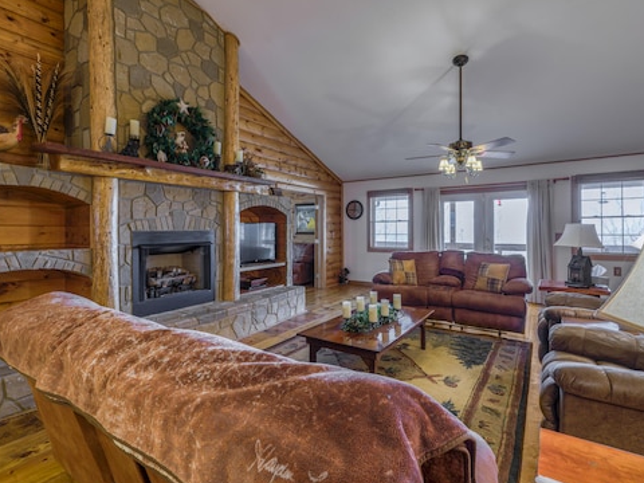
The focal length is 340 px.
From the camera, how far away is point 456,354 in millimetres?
3560

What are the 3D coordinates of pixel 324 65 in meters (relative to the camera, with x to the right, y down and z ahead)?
(0.02, -2.25, 4.30)

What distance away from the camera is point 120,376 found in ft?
2.88

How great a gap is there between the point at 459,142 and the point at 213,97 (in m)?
2.80

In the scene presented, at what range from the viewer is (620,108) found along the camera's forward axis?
14.3 feet

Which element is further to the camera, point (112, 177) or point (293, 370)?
point (112, 177)

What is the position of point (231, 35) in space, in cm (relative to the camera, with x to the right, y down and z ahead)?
(-113, -255, 413)

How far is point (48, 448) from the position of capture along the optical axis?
6.48 feet

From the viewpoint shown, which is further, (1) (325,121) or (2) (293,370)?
(1) (325,121)

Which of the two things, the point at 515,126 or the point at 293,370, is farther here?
the point at 515,126

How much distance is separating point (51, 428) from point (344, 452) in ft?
4.96

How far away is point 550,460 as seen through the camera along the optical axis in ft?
3.79

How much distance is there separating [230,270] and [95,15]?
108 inches

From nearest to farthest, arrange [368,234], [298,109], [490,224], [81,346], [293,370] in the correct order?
1. [293,370]
2. [81,346]
3. [298,109]
4. [490,224]
5. [368,234]

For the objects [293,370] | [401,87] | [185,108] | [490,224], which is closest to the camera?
[293,370]

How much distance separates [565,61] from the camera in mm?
3747

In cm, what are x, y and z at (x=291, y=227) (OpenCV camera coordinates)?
(-48, -23, 535)

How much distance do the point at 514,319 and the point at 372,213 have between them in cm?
392

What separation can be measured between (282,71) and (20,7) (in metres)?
2.75

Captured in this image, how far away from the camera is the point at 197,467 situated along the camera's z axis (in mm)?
674

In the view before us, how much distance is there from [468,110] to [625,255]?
3325 millimetres

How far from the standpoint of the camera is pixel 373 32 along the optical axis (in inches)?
146

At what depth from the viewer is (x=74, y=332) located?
3.62ft
